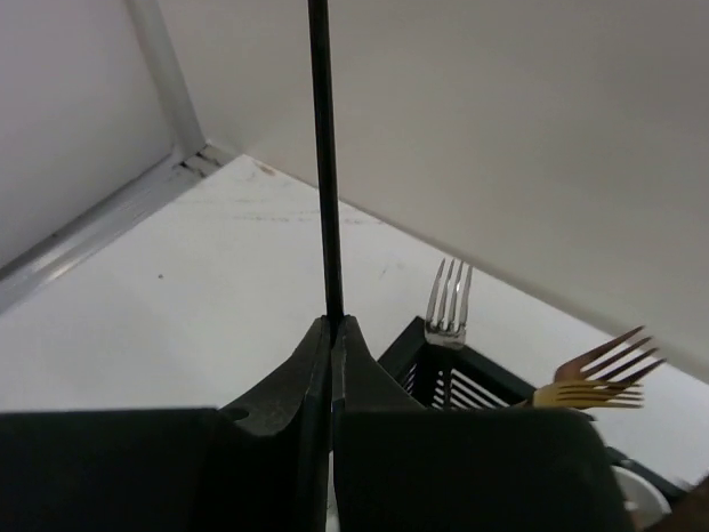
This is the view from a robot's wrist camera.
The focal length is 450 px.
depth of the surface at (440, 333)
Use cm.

27.9 cm

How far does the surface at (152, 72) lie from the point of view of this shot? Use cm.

64.3 cm

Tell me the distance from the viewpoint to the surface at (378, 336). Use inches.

17.3 in

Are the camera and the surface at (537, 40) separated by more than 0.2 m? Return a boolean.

true

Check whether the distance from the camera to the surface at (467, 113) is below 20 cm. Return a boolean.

false

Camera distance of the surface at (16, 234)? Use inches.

23.2 in

